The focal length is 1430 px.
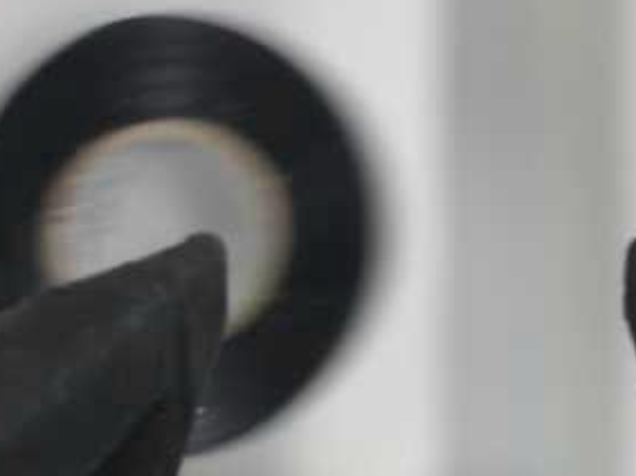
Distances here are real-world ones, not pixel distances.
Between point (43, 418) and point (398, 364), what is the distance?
132 mm

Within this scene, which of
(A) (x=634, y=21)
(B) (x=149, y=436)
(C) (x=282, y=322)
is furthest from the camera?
(C) (x=282, y=322)

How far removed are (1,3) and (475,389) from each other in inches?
4.16

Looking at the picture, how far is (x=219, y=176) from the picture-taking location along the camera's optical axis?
0.24 meters

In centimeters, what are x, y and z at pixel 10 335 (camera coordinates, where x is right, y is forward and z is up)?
(-2.7, 12.6, -0.9)

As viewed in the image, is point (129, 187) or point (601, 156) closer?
point (601, 156)

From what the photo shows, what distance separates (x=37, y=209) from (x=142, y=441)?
8.7 centimetres

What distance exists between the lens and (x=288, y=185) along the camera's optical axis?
0.22m

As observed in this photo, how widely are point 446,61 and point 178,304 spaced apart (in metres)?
0.10

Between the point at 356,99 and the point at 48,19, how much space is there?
0.06m

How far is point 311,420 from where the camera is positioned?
24.3 cm

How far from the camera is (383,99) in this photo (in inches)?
9.43

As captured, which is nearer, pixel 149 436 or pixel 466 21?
pixel 149 436

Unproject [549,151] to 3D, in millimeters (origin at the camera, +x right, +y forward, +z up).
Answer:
(38, 231, 14)

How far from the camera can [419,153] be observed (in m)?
0.24

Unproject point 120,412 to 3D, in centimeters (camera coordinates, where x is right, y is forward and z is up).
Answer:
(-1.9, 13.7, -1.7)

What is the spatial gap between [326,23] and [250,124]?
28 millimetres

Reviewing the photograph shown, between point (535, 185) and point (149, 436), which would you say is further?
point (535, 185)

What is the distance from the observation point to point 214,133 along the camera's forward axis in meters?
0.22

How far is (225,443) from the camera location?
0.737 feet

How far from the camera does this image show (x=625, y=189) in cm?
19.9

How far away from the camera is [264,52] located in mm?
223

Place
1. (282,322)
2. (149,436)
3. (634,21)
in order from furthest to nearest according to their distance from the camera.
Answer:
(282,322) > (634,21) > (149,436)
